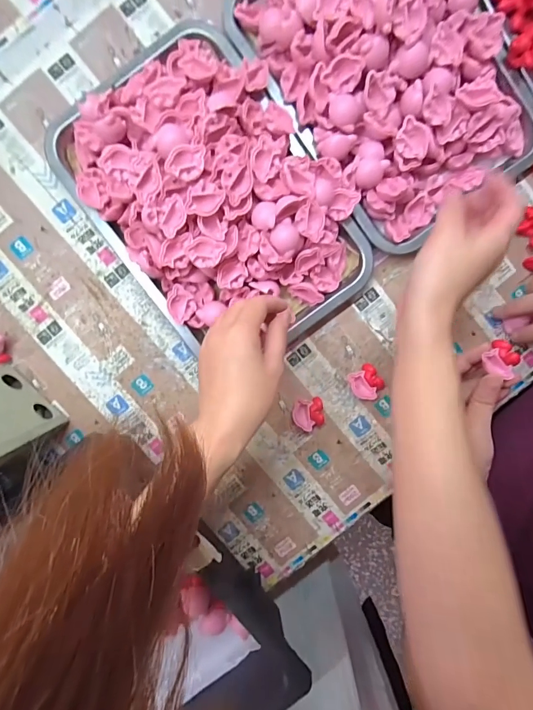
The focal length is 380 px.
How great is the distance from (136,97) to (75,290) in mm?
198

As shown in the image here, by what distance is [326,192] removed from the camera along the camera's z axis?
364 millimetres

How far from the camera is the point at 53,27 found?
1.272 ft

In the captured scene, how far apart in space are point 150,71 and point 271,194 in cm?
16.8

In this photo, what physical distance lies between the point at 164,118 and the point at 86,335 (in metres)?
0.23

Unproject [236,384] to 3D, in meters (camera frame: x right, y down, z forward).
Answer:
(-0.022, 0.021, 0.270)

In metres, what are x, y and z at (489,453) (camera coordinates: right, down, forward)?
(0.211, 0.093, 0.356)

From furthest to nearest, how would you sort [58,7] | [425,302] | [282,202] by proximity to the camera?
1. [58,7]
2. [282,202]
3. [425,302]

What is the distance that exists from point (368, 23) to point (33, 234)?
15.05 inches

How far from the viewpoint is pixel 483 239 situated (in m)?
0.26

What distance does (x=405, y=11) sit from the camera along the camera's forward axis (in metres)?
0.32

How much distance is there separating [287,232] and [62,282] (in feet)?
0.81

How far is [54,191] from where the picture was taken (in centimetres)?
39.8

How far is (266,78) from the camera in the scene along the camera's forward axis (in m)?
0.37

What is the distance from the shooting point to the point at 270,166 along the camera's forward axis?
34.7 centimetres

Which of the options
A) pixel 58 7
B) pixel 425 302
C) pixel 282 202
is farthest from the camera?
pixel 58 7

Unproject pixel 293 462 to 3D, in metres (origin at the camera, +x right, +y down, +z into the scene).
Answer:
(0.031, 0.121, 0.426)

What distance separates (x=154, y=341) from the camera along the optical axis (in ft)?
1.35

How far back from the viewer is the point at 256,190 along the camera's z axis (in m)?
0.35

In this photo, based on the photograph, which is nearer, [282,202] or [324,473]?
[282,202]

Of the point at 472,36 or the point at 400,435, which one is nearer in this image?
the point at 400,435

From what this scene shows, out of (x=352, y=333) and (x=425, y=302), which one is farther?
(x=352, y=333)

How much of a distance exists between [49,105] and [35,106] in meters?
0.01
